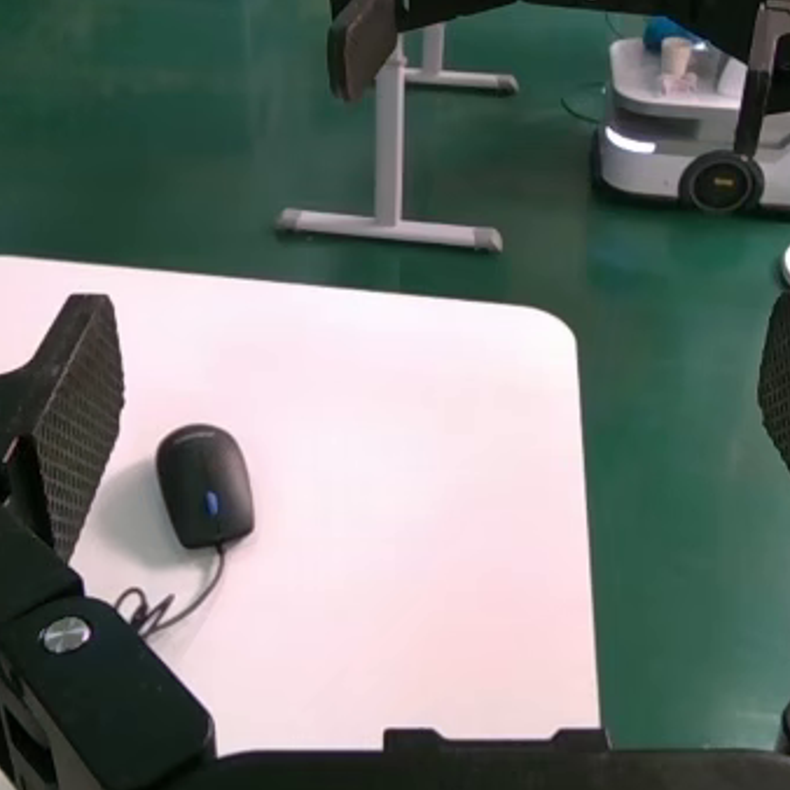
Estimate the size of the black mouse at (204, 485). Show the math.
True size ≈ 8.1 cm
Endpoints: (190, 426), (220, 546)
Size in pixels = √((220 - 190)² + (546 - 426)²) = 124 px
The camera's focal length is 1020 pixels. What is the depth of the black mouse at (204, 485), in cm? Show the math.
Depth = focal length · true size / size in pixels = 1020 · 8.1 / 124 = 66.6 cm
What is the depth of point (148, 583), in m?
0.632
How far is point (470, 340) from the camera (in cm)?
85.7
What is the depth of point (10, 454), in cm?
11.7
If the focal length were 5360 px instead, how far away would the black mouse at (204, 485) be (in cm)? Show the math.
Depth = focal length · true size / size in pixels = 5360 · 8.1 / 124 = 350.1 cm
